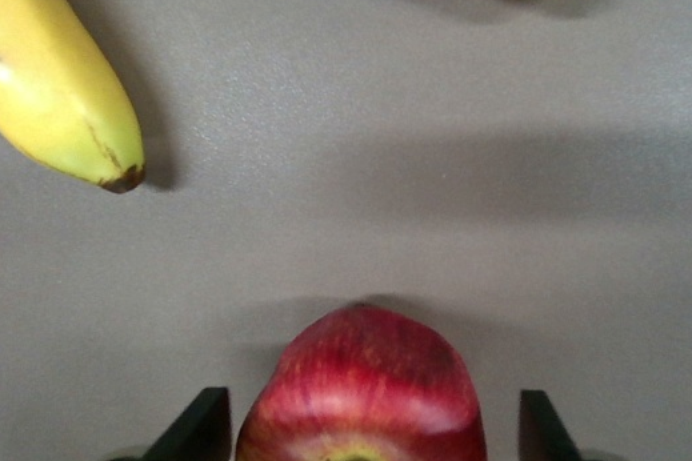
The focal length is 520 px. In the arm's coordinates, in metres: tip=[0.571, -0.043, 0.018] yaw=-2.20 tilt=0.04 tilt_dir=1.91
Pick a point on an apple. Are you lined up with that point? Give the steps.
Apple: at (363, 440)
Spot straight below the gripper: (374, 420)
Gap right in the image ≈ 0.002 m
Gap up in the image ≈ 0.016 m, after correcting for the viewing angle (in raw pixels, the point is below the landing spot)
Image right, in the arm's axes = (cos(yaw), sin(yaw)) = (cos(-2.20), sin(-2.20)) = (-0.589, -0.808)
Image up, in the arm's axes = (-sin(yaw), cos(yaw)) = (0.808, -0.589)
Move = gap right × image right + gap up × image up = 0.002 × (-0.589, -0.808) + 0.016 × (0.808, -0.589) = (0.012, -0.011) m
New position = tip + move = (0.571, -0.043) + (0.012, -0.011) = (0.583, -0.054) m
Length of the move = √(0.012² + (-0.011)²) = 0.016 m
Lined up (within 0.02 m)? 0.016 < 0.02, so yes
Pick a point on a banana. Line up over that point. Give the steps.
Banana: at (51, 93)
Spot straight below the gripper: (374, 420)
Gap right in the image ≈ -0.087 m
Gap up in the image ≈ 0.102 m
Image right, in the arm's axes = (cos(yaw), sin(yaw)) = (cos(-2.20), sin(-2.20)) = (-0.589, -0.808)
Image up, in the arm's axes = (-sin(yaw), cos(yaw)) = (0.808, -0.589)
Move = gap right × image right + gap up × image up = -0.087 × (-0.589, -0.808) + 0.102 × (0.808, -0.589) = (0.134, 0.010) m
New position = tip + move = (0.571, -0.043) + (0.134, 0.010) = (0.705, -0.033) m
Length of the move = √(0.134² + 0.010²) = 0.134 m
Lined up before the move (within 0.02 m)? 0.134 ≥ 0.02, so no
